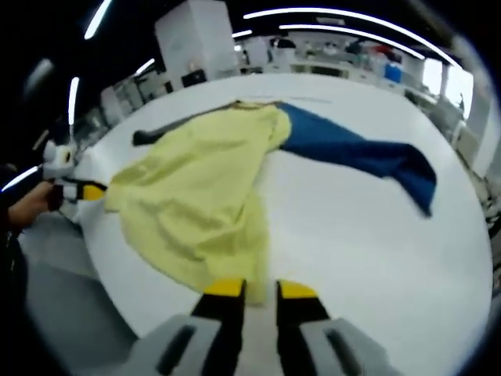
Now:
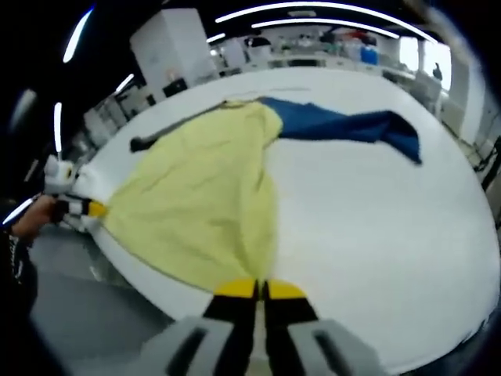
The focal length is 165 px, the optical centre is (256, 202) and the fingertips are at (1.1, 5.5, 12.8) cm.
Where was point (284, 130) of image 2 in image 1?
[288, 142]
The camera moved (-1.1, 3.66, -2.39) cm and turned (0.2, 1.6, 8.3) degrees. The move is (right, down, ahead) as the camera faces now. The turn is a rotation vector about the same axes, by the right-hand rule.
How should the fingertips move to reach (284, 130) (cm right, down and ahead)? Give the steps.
Match in image 1: (288, 142)
Lens distortion: too large to triangulate
Depth ≈ 23.6 cm
Right of the camera ≈ 4.2 cm
Down from the camera ≈ -11.3 cm
Offset = (right, down, depth) - fingertips = (4.2, -11.3, 23.6) - (1.1, 5.5, 12.8) = (3.1, -16.8, 10.8) cm
If I closed now, would that point be between the fingertips? no
